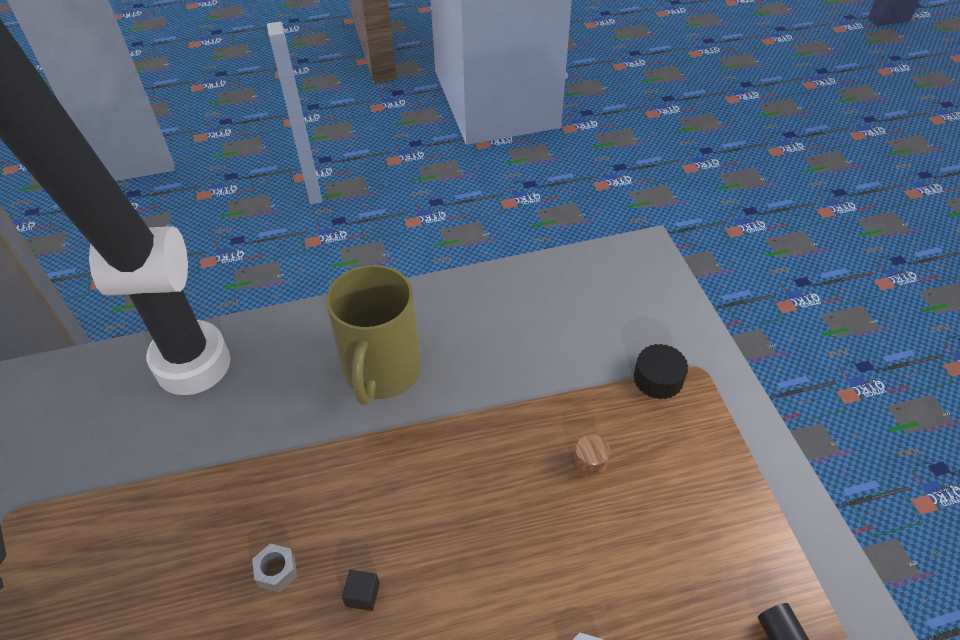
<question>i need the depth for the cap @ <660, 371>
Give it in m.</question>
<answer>About 0.751 m.</answer>
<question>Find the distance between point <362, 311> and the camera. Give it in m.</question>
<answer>I'd estimate 0.774 m.</answer>
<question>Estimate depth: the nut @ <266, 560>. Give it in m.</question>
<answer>Roughly 0.651 m from the viewpoint.</answer>
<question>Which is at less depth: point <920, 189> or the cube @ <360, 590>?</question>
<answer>The closer one is the cube @ <360, 590>.</answer>
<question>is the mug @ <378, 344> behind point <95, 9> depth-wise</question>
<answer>No</answer>
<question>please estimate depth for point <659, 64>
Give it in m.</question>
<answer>Estimated at 2.763 m.</answer>
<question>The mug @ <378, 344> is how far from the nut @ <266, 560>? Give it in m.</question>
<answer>About 0.208 m apart.</answer>
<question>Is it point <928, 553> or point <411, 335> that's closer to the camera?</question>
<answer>It's point <411, 335>.</answer>
